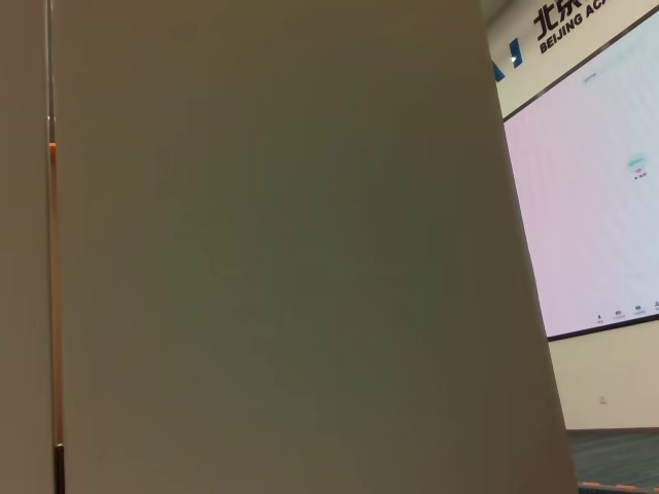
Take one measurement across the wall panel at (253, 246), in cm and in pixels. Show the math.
Physical size ≈ 36.0 cm
Edges: (61, 246), (525, 246)
Size in the image = 525 - 61 = 464 px
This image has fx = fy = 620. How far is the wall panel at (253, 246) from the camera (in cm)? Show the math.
Distance = focal length · physical size / size in the image = 620 · 36.0 / 464 = 48.1 cm
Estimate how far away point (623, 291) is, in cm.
324.6
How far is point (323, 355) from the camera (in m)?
0.459
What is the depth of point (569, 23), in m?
3.485
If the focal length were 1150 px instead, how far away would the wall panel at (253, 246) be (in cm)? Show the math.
Distance = focal length · physical size / size in the image = 1150 · 36.0 / 464 = 89.2 cm
